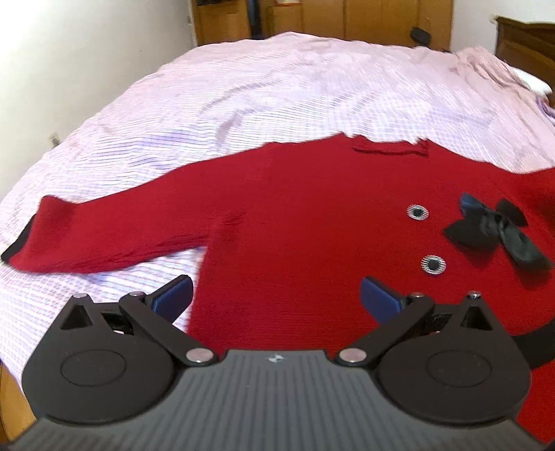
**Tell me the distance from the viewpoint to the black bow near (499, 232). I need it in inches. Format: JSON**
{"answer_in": 9.1}

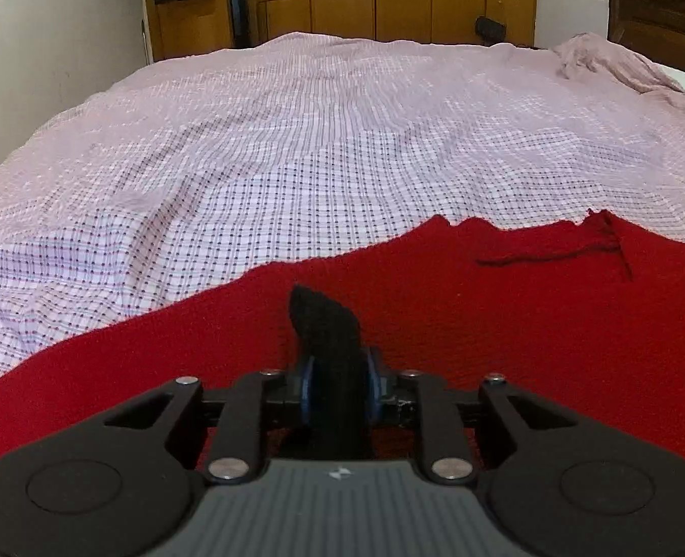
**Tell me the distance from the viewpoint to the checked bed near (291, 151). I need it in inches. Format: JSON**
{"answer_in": 14.0}

